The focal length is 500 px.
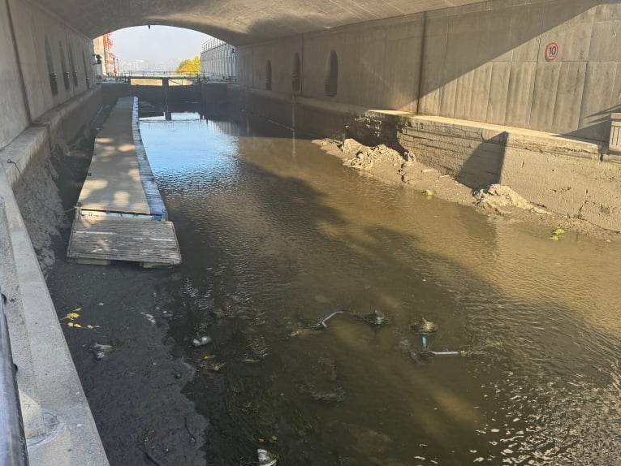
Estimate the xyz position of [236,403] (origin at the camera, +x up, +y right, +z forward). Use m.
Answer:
(-1.70, -0.74, 5.05)

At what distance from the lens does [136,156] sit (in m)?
15.3

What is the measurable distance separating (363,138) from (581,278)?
41.0 feet

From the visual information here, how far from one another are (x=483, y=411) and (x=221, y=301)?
3769 mm

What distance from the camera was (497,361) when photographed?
5.78 m

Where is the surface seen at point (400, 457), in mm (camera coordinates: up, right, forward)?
(-1976, 795, 4412)

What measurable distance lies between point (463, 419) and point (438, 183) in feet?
32.3

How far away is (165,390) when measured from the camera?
517cm

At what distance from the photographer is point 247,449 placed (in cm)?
444

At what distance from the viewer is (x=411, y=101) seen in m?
17.5

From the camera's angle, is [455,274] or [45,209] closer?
[455,274]

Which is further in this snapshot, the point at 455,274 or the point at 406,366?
the point at 455,274

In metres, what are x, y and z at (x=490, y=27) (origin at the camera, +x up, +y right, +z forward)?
(5.61, 4.91, 13.59)

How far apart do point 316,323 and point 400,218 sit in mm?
5322

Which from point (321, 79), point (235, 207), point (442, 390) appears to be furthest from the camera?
point (321, 79)

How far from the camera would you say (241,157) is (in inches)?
729

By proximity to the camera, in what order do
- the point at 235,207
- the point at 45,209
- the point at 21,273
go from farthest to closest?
the point at 235,207 → the point at 45,209 → the point at 21,273

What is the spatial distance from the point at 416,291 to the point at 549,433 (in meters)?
3.13

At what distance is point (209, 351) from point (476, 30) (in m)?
12.3

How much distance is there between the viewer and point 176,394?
5.14 meters

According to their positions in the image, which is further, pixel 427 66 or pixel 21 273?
pixel 427 66

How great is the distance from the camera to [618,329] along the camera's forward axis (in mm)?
6496

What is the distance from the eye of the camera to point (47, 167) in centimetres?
1292
